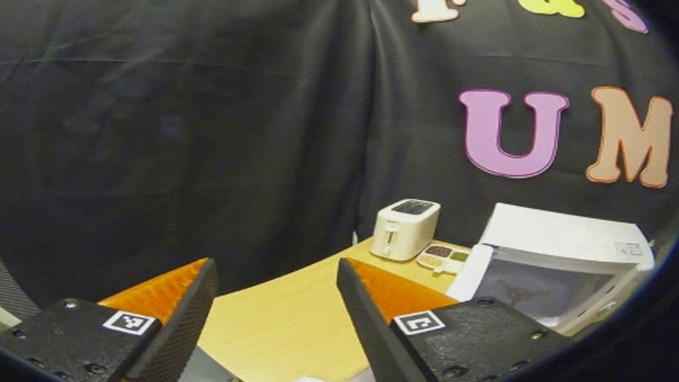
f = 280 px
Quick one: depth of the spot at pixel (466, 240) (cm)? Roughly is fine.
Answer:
83 cm
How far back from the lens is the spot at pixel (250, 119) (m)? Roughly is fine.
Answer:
0.67 m
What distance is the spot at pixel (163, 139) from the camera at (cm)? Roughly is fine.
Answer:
53 cm
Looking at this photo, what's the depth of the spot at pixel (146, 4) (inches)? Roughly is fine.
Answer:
15 in
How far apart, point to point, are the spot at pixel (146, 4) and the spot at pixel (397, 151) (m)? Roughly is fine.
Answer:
0.90 m
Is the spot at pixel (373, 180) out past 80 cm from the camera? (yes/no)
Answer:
Yes
